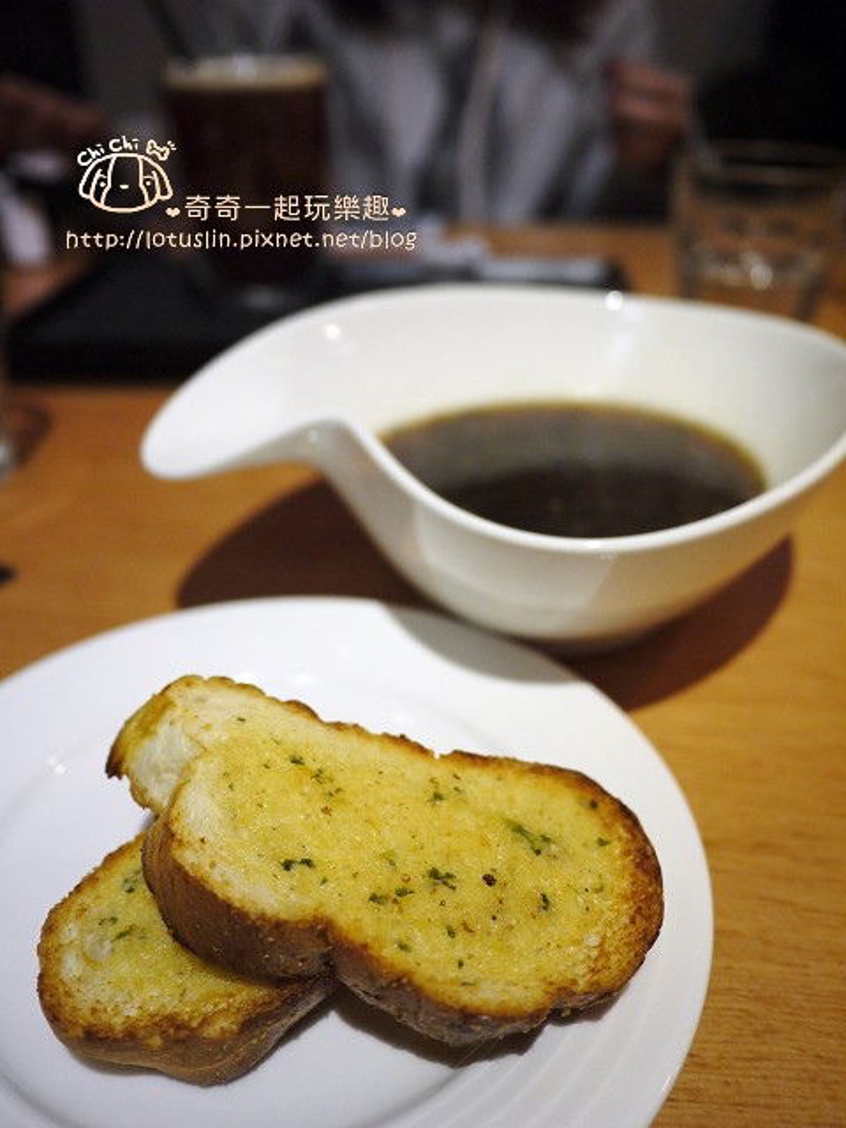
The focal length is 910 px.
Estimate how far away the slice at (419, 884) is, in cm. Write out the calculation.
Edges: (106, 771), (663, 921)
Actual size ~ 11.0 cm
Size in pixels = sqrt((663 - 106)**2 + (921 - 771)**2) = 577 px
Distance = focal length * actual size / size in pixels = 910 * 11.0 / 577 = 17.3 cm
